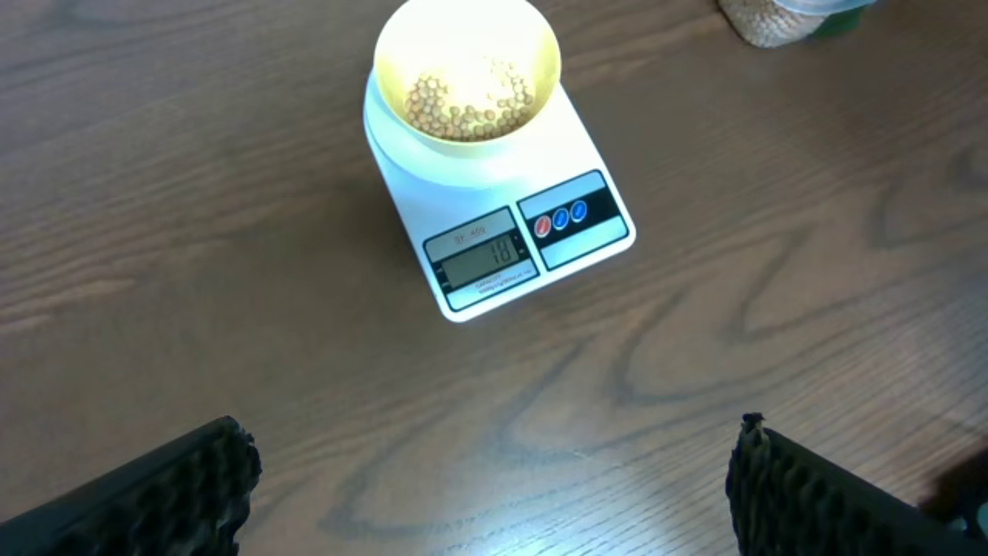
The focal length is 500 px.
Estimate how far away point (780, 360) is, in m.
0.356
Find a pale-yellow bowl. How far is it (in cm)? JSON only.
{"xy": [440, 33], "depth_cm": 34.6}
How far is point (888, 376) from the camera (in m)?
0.355
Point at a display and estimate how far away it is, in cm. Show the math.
Location: (491, 255)
Endpoints: (446, 276), (513, 246)
Size in pixels = √((513 - 446)² + (276 - 246)²) = 73 px
Real size ≈ 5.2 cm
Depth = focal length · real size / size in pixels = 500 · 5.2 / 73 = 35.6 cm
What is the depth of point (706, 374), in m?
0.353
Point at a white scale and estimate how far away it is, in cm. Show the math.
Location: (516, 218)
Endpoints: (396, 206), (582, 126)
Size in pixels = √((582 - 396)² + (206 - 126)²) = 202 px
Real size ≈ 14.9 cm
Depth = focal length · real size / size in pixels = 500 · 14.9 / 202 = 36.9 cm
